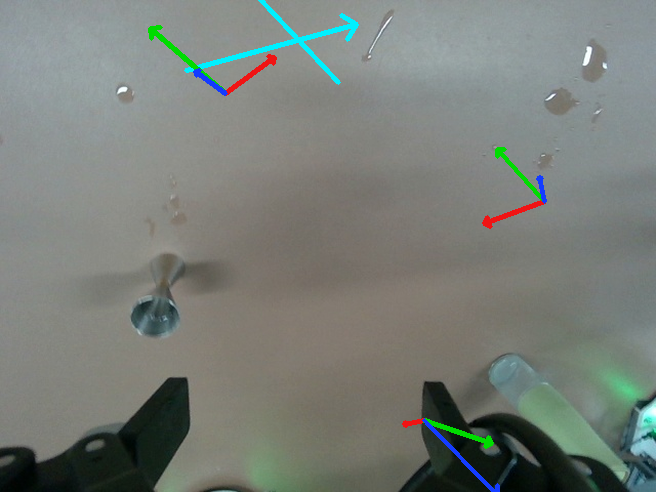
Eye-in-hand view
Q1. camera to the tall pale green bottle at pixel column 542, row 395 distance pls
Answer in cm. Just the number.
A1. 64.7

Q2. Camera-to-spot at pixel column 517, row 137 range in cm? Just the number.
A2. 56.1

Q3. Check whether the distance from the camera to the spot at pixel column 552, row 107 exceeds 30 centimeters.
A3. yes

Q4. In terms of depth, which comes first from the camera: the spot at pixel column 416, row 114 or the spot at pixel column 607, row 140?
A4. spot at pixel column 416, row 114

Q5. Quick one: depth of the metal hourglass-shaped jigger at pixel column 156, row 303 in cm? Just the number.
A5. 39.8

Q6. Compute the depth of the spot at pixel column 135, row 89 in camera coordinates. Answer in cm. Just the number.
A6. 41.4

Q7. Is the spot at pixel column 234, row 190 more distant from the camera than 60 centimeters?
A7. no

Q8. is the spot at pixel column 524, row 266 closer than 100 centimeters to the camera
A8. yes

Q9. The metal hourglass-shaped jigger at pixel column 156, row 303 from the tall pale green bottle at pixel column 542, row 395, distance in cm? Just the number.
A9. 60.8

